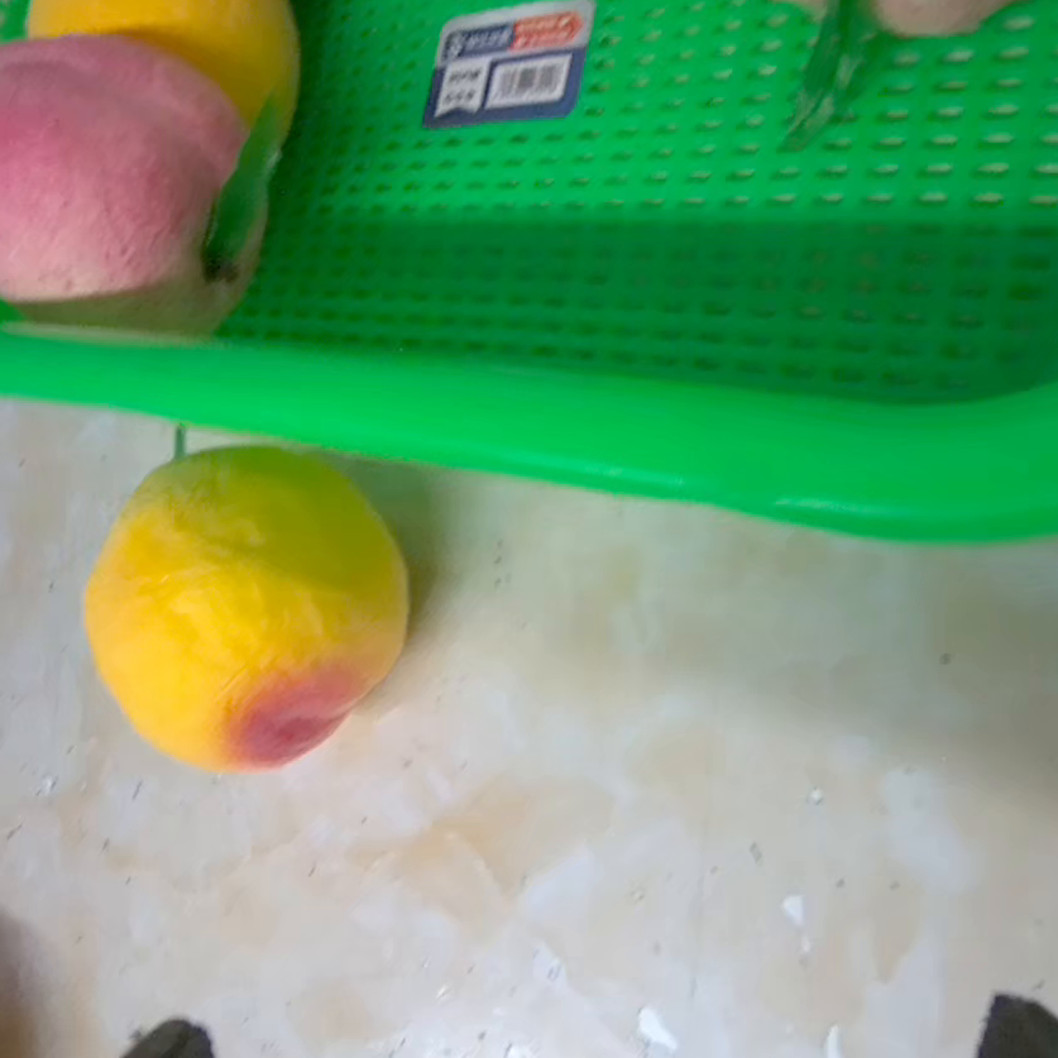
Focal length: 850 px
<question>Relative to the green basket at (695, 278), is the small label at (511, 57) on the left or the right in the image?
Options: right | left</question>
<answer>left</answer>
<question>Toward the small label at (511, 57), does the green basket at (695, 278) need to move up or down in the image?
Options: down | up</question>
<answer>up</answer>
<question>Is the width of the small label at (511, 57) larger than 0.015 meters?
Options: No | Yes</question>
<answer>Yes</answer>
